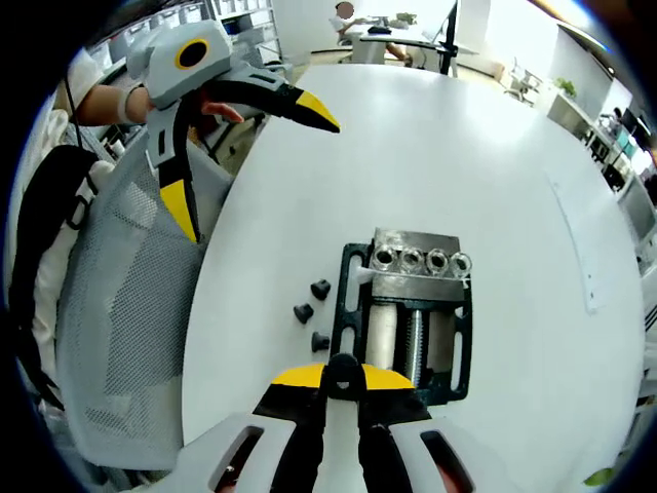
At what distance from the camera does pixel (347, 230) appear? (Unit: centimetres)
Estimated at 24.2 centimetres.
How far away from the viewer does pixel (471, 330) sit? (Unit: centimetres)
Close to 18.1 centimetres.
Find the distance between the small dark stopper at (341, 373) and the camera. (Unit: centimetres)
Around 11.1 centimetres.
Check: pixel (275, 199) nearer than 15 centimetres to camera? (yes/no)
No.
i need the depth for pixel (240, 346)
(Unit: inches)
Close to 7.8 inches.
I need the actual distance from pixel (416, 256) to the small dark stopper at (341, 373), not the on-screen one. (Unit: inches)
Straight line: 4.3 inches.
